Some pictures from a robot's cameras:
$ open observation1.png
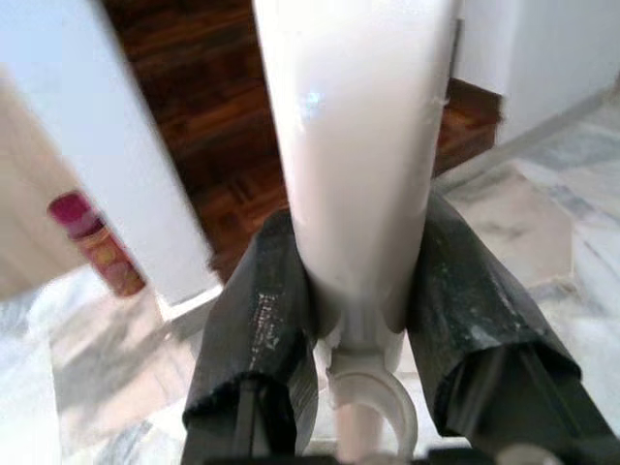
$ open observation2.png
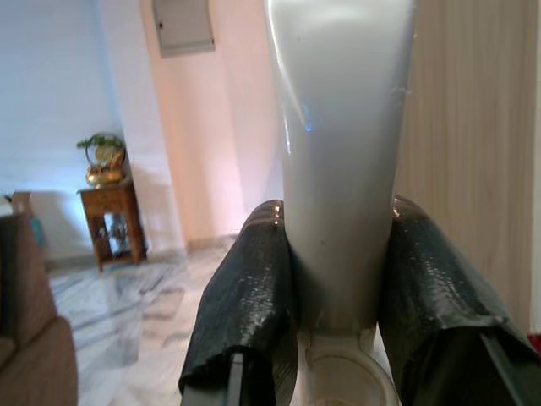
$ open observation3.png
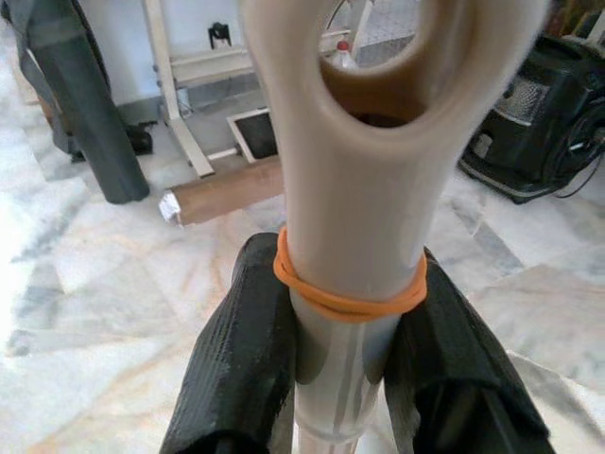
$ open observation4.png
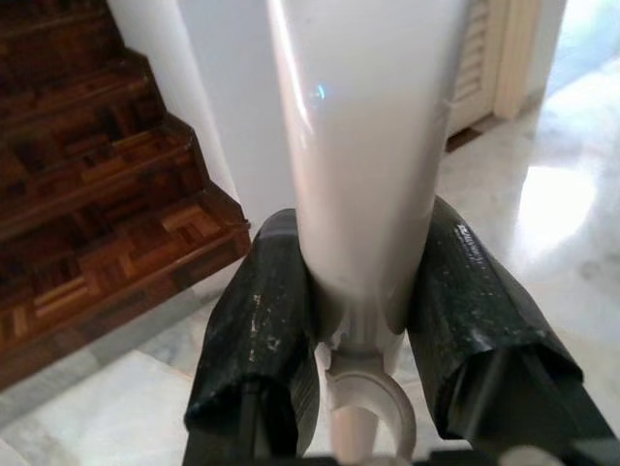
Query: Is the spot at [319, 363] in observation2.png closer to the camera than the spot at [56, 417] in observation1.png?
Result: Yes.
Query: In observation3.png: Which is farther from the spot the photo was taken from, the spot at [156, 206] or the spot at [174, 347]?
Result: spot at [156, 206]
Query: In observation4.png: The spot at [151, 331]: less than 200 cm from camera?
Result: Yes.
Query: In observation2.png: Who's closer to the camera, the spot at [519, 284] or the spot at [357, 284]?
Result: spot at [357, 284]
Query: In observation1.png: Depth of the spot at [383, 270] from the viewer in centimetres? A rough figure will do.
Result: 6
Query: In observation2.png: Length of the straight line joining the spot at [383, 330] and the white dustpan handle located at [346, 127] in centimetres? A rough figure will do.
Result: 4
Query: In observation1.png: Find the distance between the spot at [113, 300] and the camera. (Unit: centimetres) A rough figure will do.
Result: 107
